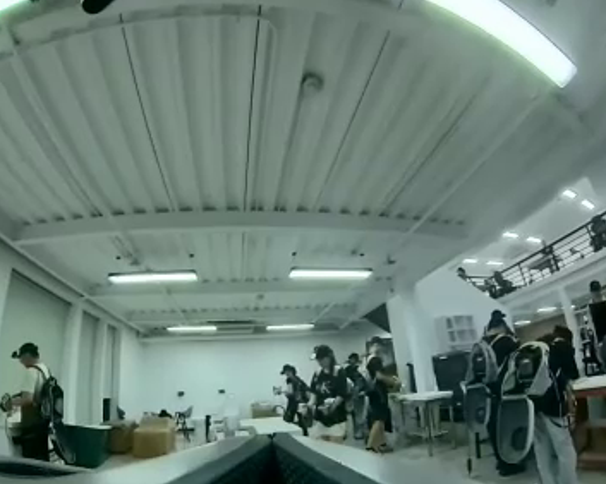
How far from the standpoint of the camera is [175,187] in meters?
2.234

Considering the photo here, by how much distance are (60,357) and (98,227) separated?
9.015 ft

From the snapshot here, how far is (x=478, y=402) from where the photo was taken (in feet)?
6.330

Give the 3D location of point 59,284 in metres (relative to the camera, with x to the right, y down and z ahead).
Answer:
(-3.715, 0.439, 2.959)

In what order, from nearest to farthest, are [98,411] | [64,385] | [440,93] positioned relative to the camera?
[440,93] → [64,385] → [98,411]

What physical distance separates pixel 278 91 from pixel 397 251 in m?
2.861

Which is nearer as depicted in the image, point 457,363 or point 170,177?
point 170,177

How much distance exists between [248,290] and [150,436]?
9.612 ft

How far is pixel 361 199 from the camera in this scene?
9.062ft

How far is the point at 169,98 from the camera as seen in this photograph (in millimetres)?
1542

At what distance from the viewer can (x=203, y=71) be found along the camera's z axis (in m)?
1.452

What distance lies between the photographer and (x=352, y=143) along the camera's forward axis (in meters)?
2.123

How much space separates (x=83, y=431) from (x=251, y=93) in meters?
4.081

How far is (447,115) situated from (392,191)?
928mm

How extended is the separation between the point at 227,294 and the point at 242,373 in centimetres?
171.5

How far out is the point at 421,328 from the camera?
4130 mm

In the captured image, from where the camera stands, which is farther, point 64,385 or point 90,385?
point 90,385

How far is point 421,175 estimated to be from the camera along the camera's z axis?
2518 mm

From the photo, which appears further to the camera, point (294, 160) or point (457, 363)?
point (457, 363)

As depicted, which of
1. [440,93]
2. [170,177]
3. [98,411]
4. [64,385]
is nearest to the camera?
[440,93]

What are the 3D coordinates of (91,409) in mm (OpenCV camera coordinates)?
(-3906, 2904, 3167)

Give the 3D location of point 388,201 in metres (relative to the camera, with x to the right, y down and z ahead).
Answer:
(0.923, -0.451, 2.836)

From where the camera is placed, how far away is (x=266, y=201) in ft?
8.543
